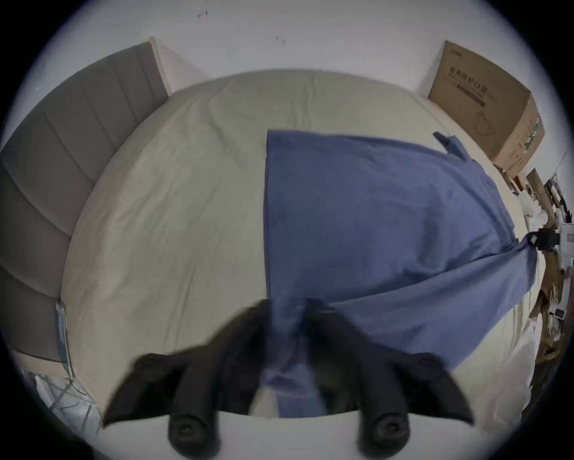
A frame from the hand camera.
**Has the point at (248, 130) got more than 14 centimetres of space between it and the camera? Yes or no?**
Yes.

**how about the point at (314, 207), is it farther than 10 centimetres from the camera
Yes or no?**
Yes.

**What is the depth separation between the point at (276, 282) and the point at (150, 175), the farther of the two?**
About 7.9 centimetres.

